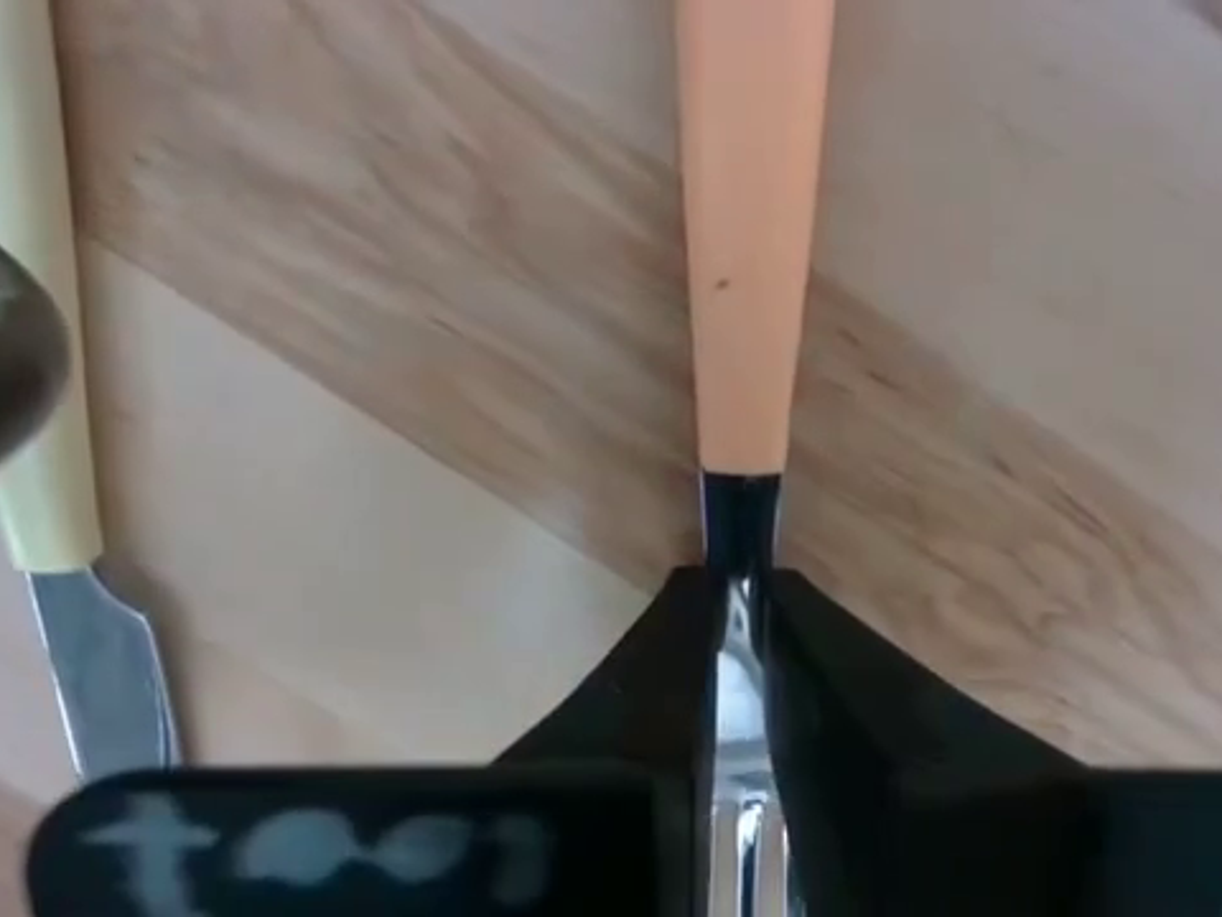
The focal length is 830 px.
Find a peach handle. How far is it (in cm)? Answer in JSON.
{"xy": [752, 42], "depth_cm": 7.4}
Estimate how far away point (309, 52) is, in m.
0.083
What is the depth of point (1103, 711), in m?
0.097
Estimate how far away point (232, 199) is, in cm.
8.8
